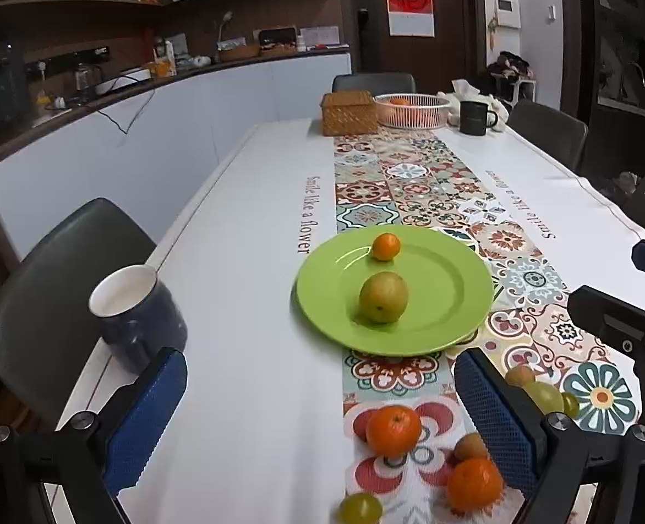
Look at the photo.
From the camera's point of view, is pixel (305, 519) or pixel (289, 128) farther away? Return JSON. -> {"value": "pixel (289, 128)"}
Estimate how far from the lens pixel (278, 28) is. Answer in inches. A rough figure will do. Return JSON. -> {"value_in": 69}
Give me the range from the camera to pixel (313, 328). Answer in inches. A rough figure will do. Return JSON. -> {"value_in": 14}
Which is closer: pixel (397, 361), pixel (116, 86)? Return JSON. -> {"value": "pixel (397, 361)"}
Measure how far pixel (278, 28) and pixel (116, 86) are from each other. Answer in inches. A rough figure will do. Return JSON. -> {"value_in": 47}
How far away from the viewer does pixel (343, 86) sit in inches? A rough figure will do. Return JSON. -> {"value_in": 51}
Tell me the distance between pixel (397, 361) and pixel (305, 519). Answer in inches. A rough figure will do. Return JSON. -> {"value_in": 6}
